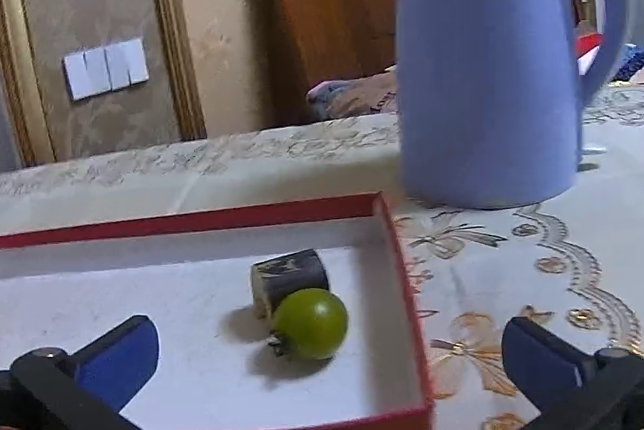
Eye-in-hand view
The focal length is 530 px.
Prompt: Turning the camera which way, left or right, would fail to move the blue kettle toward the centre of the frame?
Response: left

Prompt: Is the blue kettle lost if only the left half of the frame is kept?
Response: yes

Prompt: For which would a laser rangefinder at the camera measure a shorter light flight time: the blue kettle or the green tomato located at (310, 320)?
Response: the green tomato

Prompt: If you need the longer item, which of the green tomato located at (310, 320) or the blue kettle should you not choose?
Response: the green tomato

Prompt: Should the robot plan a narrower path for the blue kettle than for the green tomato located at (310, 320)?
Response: no

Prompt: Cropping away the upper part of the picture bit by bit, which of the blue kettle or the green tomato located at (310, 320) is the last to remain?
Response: the green tomato

